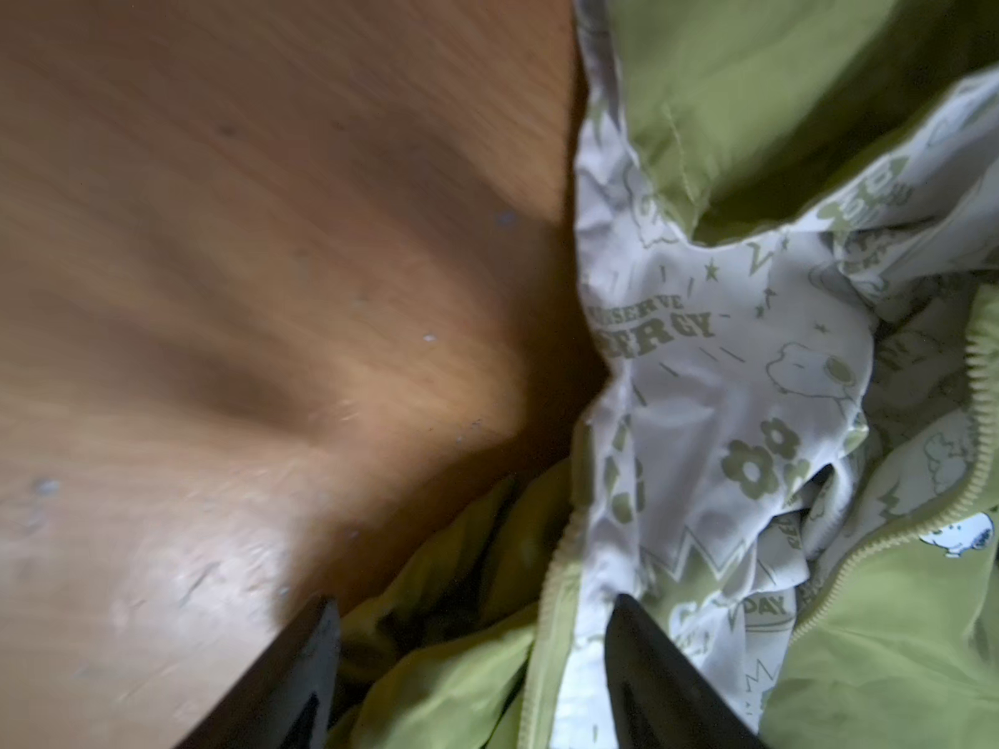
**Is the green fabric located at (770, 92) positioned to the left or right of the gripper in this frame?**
right

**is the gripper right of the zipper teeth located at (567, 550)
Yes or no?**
no

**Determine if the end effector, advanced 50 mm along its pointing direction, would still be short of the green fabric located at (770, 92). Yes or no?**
yes

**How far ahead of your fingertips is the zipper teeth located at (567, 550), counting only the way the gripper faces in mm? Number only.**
17

